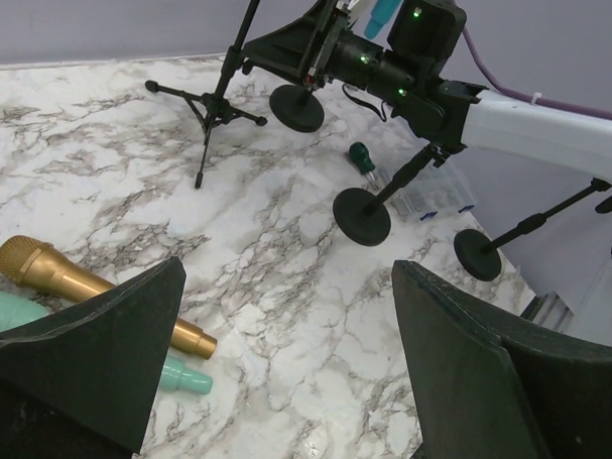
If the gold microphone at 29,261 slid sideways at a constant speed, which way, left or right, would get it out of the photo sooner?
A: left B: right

A

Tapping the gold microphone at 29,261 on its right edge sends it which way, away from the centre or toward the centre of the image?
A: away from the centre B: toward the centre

A

